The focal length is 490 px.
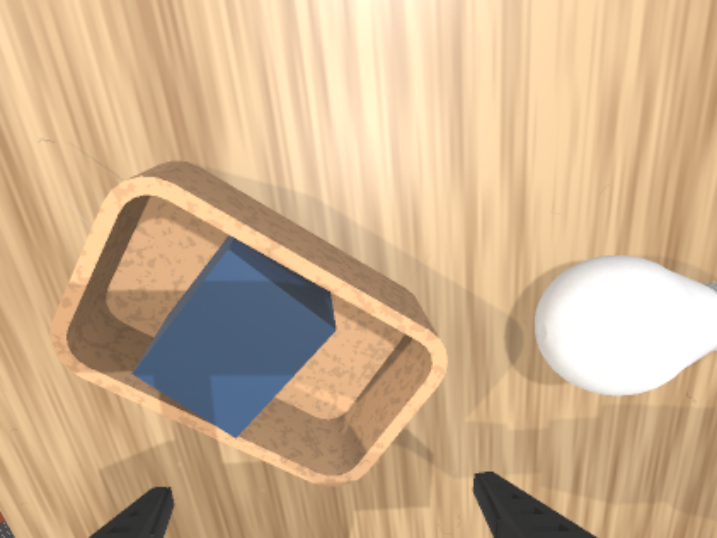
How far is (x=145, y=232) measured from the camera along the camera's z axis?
18.2cm

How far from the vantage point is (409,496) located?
0.793 ft

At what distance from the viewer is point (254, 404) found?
0.517ft

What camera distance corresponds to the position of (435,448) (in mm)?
233

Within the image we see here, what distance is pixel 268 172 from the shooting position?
184 mm

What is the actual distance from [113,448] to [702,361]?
274 mm

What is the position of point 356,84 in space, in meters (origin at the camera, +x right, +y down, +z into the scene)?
(-0.002, -0.063, 0.178)

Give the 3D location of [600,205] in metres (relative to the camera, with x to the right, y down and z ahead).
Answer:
(0.092, -0.023, 0.203)

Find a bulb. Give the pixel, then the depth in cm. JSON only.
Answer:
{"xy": [651, 322], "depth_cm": 16.5}

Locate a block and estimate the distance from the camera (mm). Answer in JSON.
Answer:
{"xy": [237, 336], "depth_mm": 149}

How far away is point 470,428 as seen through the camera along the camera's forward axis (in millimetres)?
232

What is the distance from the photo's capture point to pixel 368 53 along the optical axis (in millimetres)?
176

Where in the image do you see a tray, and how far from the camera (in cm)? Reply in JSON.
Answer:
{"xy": [166, 259], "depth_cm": 18.6}

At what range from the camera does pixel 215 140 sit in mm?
178
